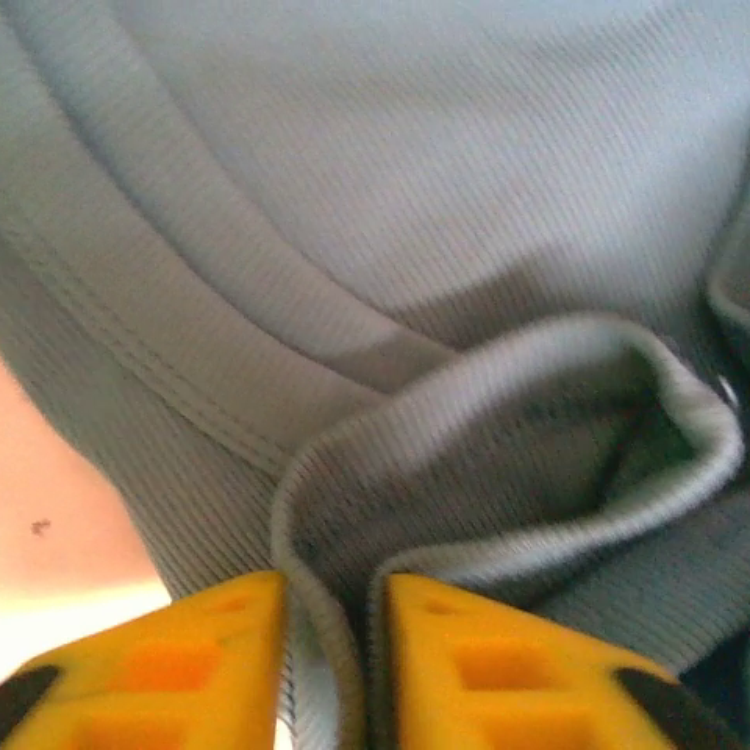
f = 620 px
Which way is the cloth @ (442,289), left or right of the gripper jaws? Right.
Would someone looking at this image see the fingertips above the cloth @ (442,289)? No.
